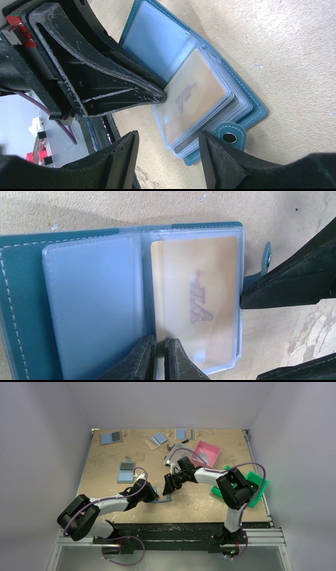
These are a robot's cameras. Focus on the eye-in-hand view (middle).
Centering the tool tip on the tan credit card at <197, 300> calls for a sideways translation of 0.8 inches right.
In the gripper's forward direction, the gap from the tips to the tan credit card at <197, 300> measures 0.7 inches.
